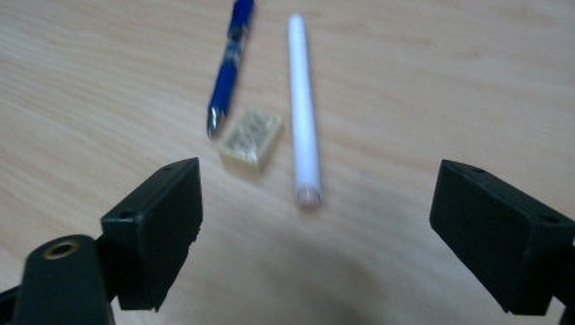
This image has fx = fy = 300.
Prompt: Give me the width of the small pale eraser at pixel <251, 137>, please. In m, please.
Response: 0.024 m.

Prompt: how far away is the small pale eraser at pixel <251, 137> from the camera in this shot
[1] 0.318 m [2] 0.154 m
Response: 2

Prompt: If you measured straight from the small pale eraser at pixel <251, 137> to the blue pen at pixel <231, 64> with a ruler, what would you get?
[1] 0.062 m [2] 0.034 m [3] 0.201 m [4] 0.111 m
Response: 1

Prompt: Need depth of the white stick-like pen at pixel <304, 107> from the camera.
[1] 0.167 m [2] 0.113 m
Response: 1

Prompt: Measure the small pale eraser at pixel <251, 137> for me, longest side.
[1] 0.020 m [2] 0.035 m
Response: 2

